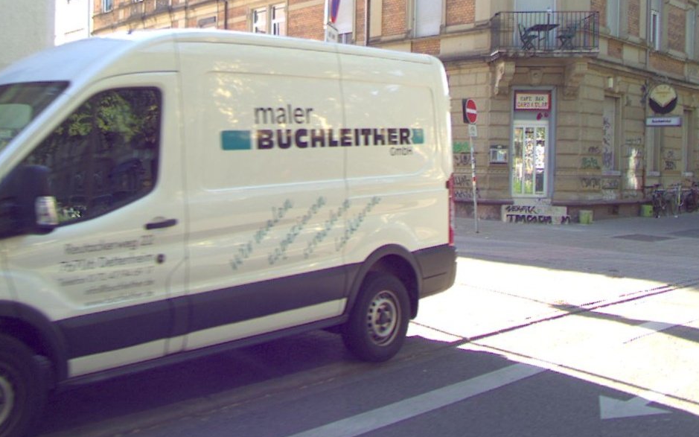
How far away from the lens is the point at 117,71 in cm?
410

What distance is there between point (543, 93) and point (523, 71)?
3.63 ft

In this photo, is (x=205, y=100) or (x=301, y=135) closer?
(x=205, y=100)

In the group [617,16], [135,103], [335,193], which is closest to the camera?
[135,103]

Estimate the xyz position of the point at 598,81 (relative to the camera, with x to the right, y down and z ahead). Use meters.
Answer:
(7.25, -3.93, 23.06)

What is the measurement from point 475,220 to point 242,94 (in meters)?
16.7

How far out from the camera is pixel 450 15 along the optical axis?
75.5ft

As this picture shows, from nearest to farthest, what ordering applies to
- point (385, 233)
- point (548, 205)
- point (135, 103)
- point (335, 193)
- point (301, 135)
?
point (135, 103) < point (301, 135) < point (335, 193) < point (385, 233) < point (548, 205)

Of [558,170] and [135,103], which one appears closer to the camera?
[135,103]

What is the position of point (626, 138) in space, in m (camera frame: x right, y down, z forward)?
(8.58, -2.46, 24.84)

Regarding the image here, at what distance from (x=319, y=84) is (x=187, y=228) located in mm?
1573

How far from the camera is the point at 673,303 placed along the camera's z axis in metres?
9.34

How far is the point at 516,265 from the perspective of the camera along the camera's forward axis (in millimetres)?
12159

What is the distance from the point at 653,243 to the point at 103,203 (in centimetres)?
1467

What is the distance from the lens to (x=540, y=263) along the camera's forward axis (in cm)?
1267

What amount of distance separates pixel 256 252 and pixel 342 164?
105 cm

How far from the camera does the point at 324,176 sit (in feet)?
18.0

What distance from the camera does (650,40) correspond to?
25.6 metres

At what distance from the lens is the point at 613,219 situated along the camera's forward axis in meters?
22.5

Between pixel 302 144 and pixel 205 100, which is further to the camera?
pixel 302 144

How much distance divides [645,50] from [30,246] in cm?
2485

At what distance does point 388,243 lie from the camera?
6056mm

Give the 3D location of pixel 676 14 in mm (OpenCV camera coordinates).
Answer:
(11292, -6937, 27639)
